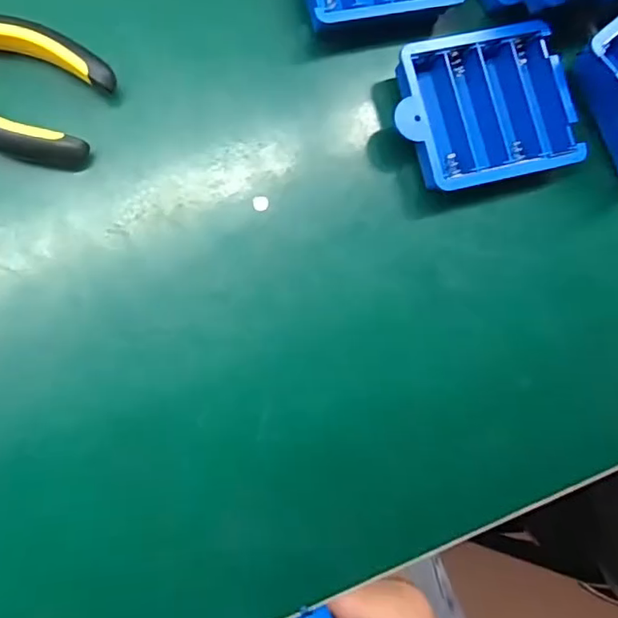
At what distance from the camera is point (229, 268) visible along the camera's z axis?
226 millimetres

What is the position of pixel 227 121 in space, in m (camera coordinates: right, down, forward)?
(-0.037, -0.084, 0.228)

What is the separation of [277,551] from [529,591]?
1.036 meters

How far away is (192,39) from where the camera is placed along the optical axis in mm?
225

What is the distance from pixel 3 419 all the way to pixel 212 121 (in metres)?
0.152

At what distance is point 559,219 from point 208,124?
0.166 meters

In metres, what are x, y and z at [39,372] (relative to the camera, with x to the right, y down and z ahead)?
(-0.112, 0.026, 0.217)

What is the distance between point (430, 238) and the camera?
0.803ft

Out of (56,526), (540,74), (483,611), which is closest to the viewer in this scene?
(56,526)

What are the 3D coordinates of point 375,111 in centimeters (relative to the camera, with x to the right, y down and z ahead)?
(2.9, -8.9, 23.6)

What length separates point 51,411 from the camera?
0.217m

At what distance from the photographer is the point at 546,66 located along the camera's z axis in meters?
0.237

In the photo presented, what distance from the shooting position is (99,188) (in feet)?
0.707

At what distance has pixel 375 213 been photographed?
0.782 ft

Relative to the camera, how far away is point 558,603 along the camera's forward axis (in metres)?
1.069

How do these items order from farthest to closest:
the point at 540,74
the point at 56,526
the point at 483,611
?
the point at 483,611 > the point at 540,74 > the point at 56,526

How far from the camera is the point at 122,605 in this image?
215mm

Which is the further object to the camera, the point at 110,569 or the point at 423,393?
the point at 423,393

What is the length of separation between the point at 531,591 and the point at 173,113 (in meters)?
1.137

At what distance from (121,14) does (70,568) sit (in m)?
0.231

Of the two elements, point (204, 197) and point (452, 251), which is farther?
point (452, 251)

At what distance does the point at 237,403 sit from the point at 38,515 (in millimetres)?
88

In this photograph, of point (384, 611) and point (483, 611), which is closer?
point (384, 611)
